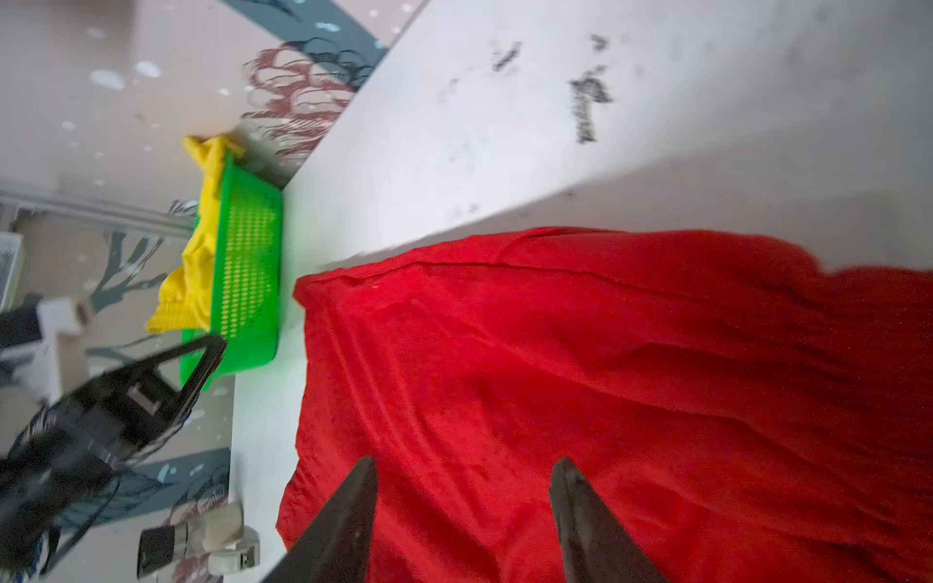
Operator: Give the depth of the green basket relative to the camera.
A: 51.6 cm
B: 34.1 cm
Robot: A
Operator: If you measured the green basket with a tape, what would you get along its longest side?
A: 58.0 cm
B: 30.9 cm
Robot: B
